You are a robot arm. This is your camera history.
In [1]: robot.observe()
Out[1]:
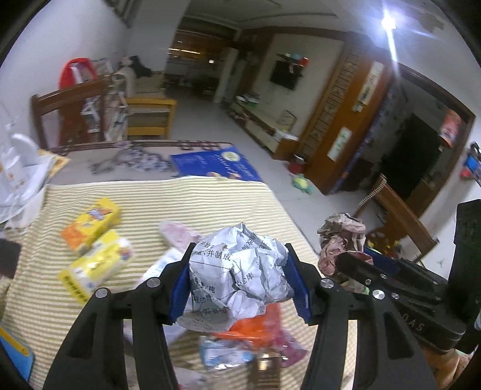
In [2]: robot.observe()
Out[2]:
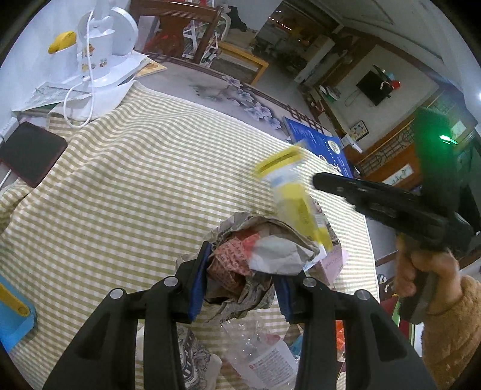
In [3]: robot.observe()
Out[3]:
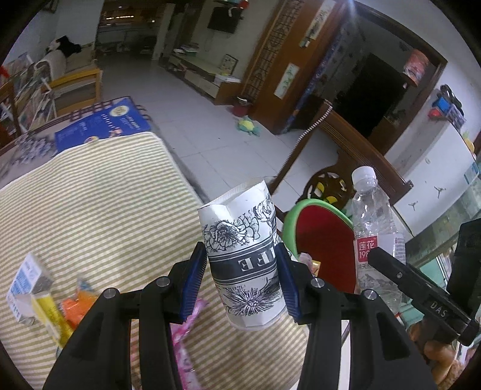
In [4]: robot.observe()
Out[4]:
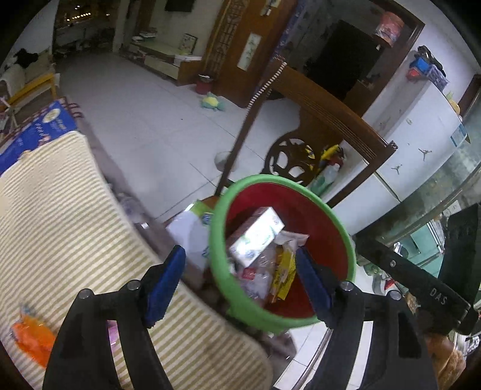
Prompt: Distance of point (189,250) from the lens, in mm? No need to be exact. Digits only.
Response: 434

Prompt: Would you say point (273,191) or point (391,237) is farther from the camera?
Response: point (391,237)

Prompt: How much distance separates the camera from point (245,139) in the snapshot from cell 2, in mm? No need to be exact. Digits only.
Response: 340

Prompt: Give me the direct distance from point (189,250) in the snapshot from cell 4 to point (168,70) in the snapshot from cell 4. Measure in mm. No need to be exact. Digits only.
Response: 2515

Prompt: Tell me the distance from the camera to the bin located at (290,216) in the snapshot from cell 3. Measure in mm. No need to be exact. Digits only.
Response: 317

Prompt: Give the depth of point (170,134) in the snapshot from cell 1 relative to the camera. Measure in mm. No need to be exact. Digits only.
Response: 2250

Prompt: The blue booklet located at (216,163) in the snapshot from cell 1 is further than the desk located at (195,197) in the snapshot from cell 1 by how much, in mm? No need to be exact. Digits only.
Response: 137

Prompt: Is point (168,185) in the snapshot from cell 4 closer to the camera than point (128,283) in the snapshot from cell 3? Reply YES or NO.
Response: NO.

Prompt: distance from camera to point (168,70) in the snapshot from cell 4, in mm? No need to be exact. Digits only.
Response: 1869

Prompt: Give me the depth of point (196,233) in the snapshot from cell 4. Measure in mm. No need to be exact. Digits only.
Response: 465

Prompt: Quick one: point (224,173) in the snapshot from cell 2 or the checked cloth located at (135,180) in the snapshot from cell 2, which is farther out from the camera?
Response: point (224,173) in the snapshot from cell 2

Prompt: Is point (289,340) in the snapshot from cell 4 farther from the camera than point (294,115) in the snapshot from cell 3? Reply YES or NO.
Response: NO.

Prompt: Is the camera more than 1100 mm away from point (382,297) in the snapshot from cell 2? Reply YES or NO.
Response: NO.

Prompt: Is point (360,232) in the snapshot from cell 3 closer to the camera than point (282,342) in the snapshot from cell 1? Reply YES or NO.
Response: YES.

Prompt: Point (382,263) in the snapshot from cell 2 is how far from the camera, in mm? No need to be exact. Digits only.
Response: 639

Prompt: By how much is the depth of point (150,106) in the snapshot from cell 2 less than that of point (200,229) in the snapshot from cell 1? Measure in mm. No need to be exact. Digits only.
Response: 115

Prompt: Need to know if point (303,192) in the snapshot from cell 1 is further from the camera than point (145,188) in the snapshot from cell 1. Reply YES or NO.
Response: YES.

